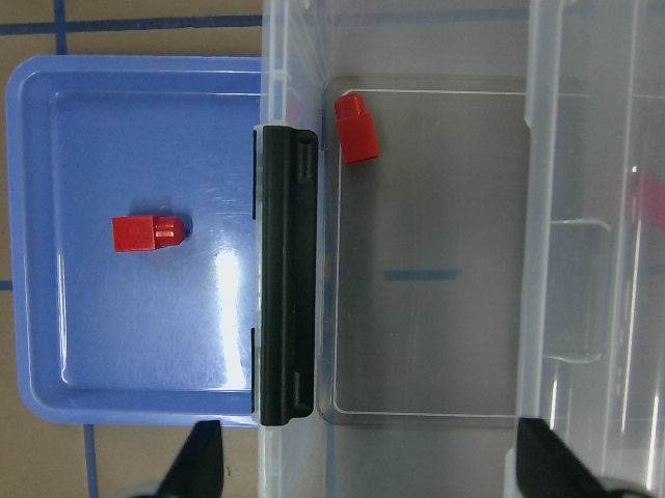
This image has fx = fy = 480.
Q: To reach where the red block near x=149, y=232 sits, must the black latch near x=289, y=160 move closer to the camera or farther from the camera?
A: farther
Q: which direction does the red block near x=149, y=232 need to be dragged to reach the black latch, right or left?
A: right
